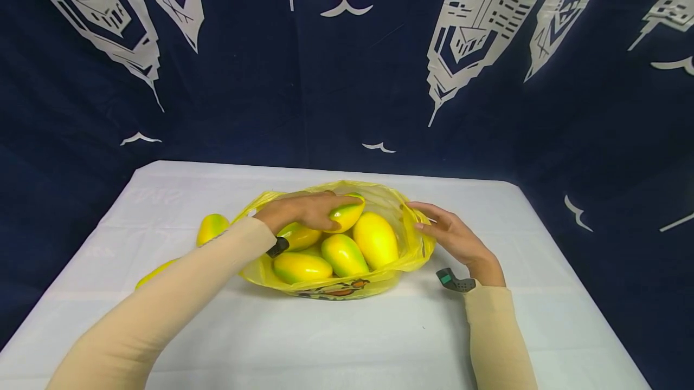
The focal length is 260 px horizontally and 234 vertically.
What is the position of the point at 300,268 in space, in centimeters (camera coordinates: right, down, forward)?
(-7.0, 14.3, 45.1)

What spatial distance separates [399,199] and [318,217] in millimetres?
172

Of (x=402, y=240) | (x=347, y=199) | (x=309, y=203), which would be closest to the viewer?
(x=309, y=203)

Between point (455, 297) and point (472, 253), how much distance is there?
5.40 inches

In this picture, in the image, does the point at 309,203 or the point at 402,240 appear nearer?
the point at 309,203

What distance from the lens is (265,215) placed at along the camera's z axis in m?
0.344

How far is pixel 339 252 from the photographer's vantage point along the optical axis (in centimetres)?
47.3

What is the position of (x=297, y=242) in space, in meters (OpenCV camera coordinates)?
(-0.083, 0.101, 0.502)

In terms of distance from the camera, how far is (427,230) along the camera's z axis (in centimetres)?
44.1

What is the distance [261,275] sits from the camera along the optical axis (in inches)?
15.50

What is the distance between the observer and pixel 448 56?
0.459m

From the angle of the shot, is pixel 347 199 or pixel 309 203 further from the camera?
pixel 347 199

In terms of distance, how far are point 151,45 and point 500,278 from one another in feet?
2.321

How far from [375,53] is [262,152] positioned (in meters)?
0.348

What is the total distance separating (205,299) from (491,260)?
0.413 m

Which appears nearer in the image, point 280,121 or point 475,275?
point 475,275

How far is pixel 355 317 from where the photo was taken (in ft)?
1.486

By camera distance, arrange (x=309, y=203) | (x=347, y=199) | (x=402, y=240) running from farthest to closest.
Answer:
1. (x=402, y=240)
2. (x=347, y=199)
3. (x=309, y=203)

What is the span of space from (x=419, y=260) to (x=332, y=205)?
18.4 cm

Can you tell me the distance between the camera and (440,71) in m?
0.483

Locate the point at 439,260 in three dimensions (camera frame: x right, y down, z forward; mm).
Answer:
(210, 151, 545)

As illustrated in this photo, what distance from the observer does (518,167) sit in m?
0.675

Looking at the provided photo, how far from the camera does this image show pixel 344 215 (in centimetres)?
49.3
